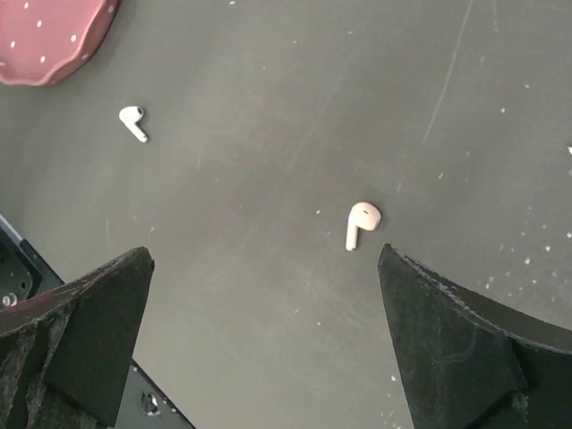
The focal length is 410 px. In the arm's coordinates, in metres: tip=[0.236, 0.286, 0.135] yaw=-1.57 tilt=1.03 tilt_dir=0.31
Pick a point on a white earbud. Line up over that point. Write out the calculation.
White earbud: pixel (364, 216)
Spot straight below the gripper: (350, 248)
Error right in the picture ≈ 0.011 m
Error up in the picture ≈ 0.020 m
Picture right, in the arm's axes = (cos(yaw), sin(yaw)) = (cos(-1.57), sin(-1.57)) = (0.001, -1.000)
Picture up, in the arm's axes = (-sin(yaw), cos(yaw)) = (1.000, 0.001)
Move = error right × picture right + error up × picture up = 0.011 × (0.001, -1.000) + 0.020 × (1.000, 0.001) = (0.020, -0.011) m
Goal = tip + move = (0.236, 0.286) + (0.020, -0.011) = (0.256, 0.275) m
Distance to move = √(0.020² + (-0.011)²) = 0.023 m
Already lined up (within 0.02 m)? 0.023 ≥ 0.02, so no
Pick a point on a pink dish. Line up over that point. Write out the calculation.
Pink dish: pixel (44, 2)
Spot straight below the gripper: (350, 248)
Error right in the picture ≈ -0.288 m
Error up in the picture ≈ 0.225 m
Picture right, in the arm's axes = (cos(yaw), sin(yaw)) = (cos(-1.57), sin(-1.57)) = (0.001, -1.000)
Picture up, in the arm's axes = (-sin(yaw), cos(yaw)) = (1.000, 0.001)
Move = error right × picture right + error up × picture up = -0.288 × (0.001, -1.000) + 0.225 × (1.000, 0.001) = (0.225, 0.288) m
Goal = tip + move = (0.236, 0.286) + (0.225, 0.288) = (0.461, 0.574) m
Distance to move = √(0.225² + 0.288²) = 0.365 m
Already lined up (within 0.02 m)? 0.365 ≥ 0.02, so no
